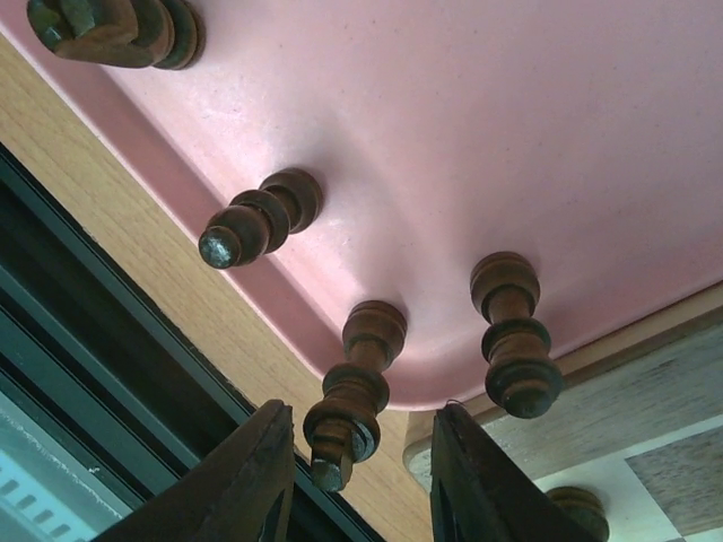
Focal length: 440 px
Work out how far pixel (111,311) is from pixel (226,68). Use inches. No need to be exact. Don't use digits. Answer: four inches
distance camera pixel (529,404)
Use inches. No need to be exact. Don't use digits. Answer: three inches
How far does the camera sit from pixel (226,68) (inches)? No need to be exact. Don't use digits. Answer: four inches
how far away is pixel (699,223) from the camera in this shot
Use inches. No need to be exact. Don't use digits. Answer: four inches
